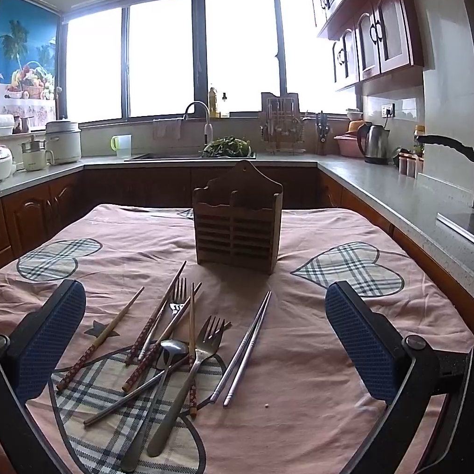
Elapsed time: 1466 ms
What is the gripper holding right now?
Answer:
Nothing, it is open and empty.
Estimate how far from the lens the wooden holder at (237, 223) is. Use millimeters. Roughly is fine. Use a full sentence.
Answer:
Seen from the camera, the wooden holder at (237, 223) lies at a depth of 484 mm.
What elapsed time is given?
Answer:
1466 ms
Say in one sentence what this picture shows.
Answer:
An open gripper faces a cloth-covered table in a kitchen, with forks, chopsticks and a wooden holder on it.
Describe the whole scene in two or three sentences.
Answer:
A table with a pink cloth patterned with plaid hearts stands in a kitchen, and on it are a slatted wooden holder and a loose pile of chopsticks, forks and a spoon. Behind it, a counter with a sink, a kettle and other kitchen items runs beneath bright windows, with wooden cabinets on the right. The two blue-padded jaws of a gripper reach in from the left and right sides.
